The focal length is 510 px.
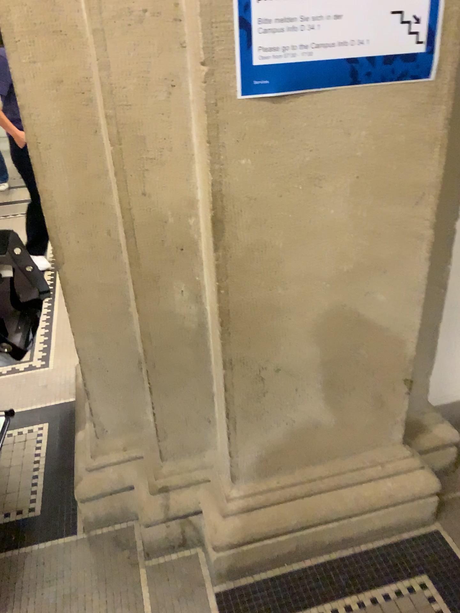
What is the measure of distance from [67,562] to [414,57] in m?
1.65

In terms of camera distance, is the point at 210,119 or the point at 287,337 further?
the point at 287,337

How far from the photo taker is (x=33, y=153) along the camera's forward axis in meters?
1.20

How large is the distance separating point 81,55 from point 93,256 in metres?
0.48

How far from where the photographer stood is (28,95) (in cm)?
114

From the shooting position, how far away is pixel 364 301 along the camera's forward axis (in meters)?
1.27

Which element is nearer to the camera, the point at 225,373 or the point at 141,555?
the point at 225,373

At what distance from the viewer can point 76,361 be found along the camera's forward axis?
203 cm

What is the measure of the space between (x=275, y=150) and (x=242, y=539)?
1.06 m

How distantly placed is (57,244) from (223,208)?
1.62 ft

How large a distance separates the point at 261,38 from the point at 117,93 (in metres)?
0.32

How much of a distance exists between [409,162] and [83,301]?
89 cm

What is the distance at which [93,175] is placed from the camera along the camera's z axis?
125 centimetres

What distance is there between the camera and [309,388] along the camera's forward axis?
136cm

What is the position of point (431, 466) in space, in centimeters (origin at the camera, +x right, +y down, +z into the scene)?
(69, 56, 175)

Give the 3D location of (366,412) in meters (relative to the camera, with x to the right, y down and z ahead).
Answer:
(0.39, 0.31, 1.46)

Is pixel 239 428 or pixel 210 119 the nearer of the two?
pixel 210 119

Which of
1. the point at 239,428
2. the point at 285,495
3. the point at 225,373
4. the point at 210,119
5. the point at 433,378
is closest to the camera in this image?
the point at 210,119

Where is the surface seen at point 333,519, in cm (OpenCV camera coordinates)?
(30, 64, 151)

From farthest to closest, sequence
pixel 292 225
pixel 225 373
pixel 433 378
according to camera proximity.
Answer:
pixel 433 378, pixel 225 373, pixel 292 225

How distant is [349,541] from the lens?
5.12 ft

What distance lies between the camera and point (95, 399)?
155 centimetres

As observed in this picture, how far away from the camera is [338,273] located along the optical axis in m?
1.21
